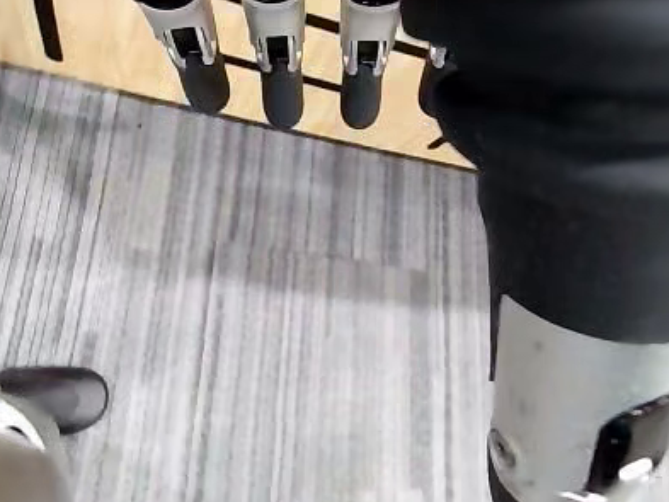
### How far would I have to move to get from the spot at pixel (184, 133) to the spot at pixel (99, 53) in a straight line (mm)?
roughly 134 millimetres

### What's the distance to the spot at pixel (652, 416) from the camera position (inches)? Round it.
3 inches or so.

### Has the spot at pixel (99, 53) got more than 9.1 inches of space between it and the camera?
Yes

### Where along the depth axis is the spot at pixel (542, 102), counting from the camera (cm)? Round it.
It's about 6 centimetres away.

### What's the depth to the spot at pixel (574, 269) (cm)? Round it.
Around 7 centimetres.

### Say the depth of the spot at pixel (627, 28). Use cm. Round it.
Around 5 centimetres.

